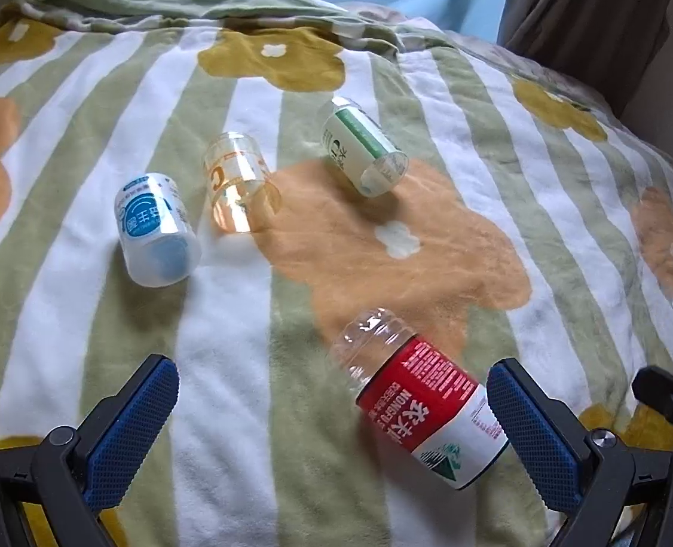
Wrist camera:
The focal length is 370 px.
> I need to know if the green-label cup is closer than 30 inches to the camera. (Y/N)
Y
